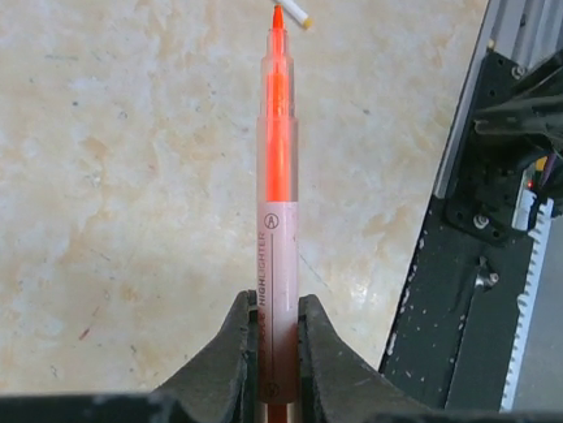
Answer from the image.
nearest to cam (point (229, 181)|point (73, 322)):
point (73, 322)
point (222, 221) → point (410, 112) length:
0.21 m
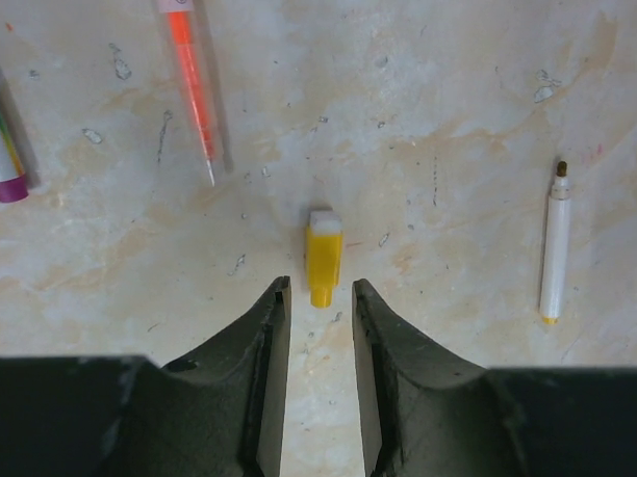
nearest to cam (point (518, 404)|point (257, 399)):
point (518, 404)
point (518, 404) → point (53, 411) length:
0.04 m
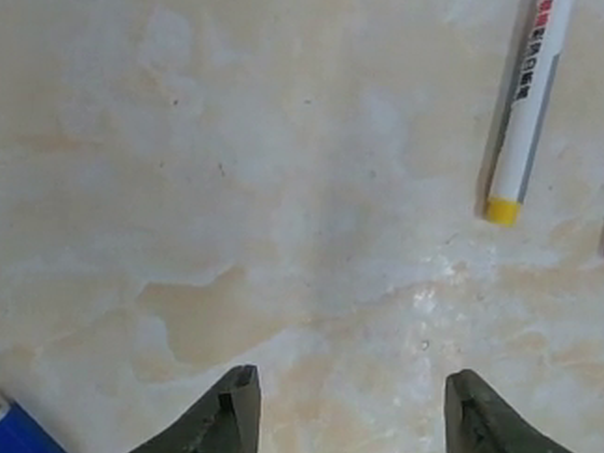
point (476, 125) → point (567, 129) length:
0.03 m
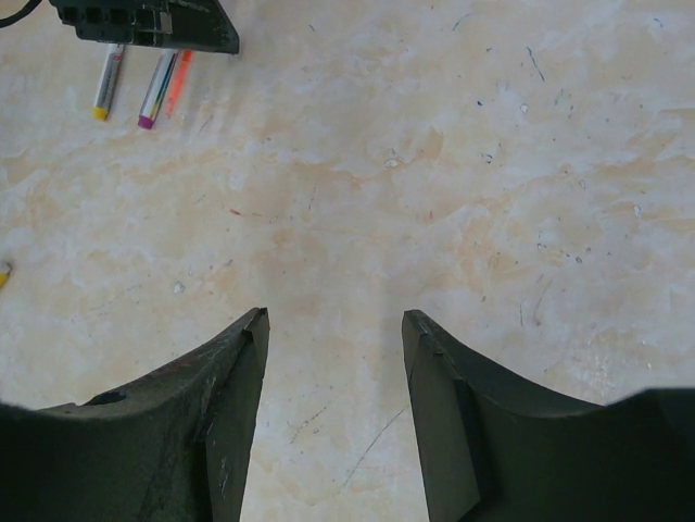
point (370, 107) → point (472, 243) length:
0.11 m
